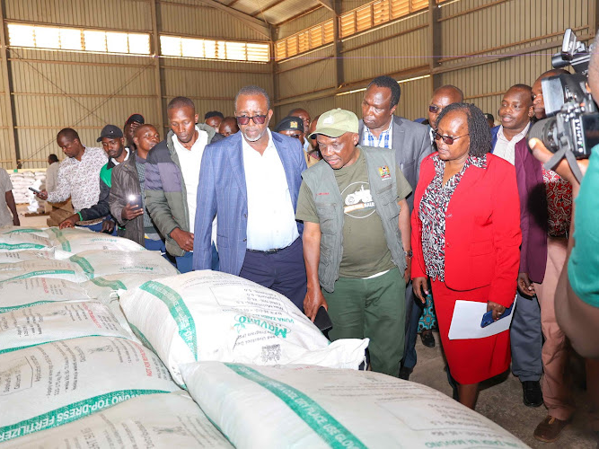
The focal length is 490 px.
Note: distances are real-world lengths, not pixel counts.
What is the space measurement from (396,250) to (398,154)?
854 mm

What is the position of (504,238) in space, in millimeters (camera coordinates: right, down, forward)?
(1013, 69, 2421)

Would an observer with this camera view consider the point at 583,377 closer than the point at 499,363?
No

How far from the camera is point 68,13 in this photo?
50.2 feet

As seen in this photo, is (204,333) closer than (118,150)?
Yes

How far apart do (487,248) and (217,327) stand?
148cm

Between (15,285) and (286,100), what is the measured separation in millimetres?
16873

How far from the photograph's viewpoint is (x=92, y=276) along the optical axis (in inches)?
103

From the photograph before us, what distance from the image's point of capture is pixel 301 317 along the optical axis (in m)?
1.80

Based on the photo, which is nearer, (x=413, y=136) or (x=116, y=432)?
(x=116, y=432)

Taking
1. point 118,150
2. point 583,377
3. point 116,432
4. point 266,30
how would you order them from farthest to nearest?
point 266,30 → point 118,150 → point 583,377 → point 116,432

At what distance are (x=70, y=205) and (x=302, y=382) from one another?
5.43 metres

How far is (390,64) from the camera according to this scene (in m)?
13.8

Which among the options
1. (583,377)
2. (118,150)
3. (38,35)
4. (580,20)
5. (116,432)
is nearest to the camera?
(116,432)

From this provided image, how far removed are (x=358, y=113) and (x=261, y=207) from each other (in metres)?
12.9

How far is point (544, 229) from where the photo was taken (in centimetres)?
272

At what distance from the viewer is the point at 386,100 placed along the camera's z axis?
3.26m

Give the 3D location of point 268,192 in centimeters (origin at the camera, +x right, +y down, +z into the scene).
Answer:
(-18, -19, 285)

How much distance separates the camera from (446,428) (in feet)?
3.32

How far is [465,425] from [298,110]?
5.89 m

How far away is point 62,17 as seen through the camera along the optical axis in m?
15.2

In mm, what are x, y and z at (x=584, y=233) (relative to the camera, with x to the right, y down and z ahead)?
(397, 13, 683)

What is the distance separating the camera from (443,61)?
12530 mm
